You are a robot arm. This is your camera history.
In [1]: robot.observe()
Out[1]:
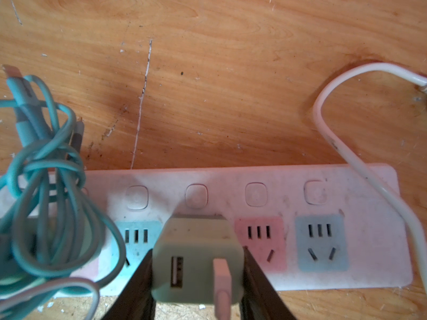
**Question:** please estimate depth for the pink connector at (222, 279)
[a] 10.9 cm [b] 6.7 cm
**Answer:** [b] 6.7 cm

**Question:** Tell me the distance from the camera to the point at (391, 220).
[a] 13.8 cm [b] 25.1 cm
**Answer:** [a] 13.8 cm

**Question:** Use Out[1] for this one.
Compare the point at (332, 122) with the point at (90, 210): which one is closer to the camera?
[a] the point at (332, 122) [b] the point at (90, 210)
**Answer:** [b] the point at (90, 210)

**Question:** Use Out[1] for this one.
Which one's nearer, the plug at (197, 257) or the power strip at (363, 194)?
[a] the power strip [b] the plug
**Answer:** [b] the plug

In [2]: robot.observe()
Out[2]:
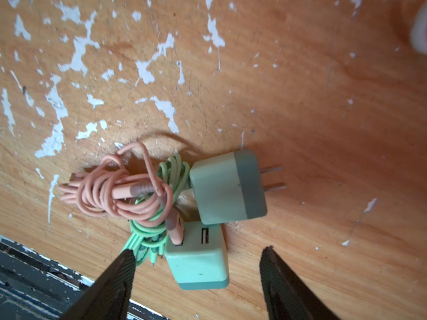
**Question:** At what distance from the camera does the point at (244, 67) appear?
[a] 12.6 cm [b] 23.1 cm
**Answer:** [a] 12.6 cm

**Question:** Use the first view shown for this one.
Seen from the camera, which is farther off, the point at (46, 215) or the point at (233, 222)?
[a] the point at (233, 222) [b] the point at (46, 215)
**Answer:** [a] the point at (233, 222)

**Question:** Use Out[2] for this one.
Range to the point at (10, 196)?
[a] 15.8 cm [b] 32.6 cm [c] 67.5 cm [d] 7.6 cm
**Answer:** [a] 15.8 cm

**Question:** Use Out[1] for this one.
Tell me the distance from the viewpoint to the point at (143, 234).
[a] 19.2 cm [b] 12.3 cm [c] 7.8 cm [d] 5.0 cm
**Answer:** [b] 12.3 cm

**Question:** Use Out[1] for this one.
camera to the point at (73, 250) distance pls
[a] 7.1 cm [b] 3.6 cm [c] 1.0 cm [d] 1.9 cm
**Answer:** [a] 7.1 cm

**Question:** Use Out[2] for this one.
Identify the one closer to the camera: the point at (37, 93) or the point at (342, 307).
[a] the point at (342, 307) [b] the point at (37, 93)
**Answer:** [b] the point at (37, 93)

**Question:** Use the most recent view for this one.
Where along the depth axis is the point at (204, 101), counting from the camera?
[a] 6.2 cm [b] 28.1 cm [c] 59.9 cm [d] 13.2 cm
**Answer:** [d] 13.2 cm

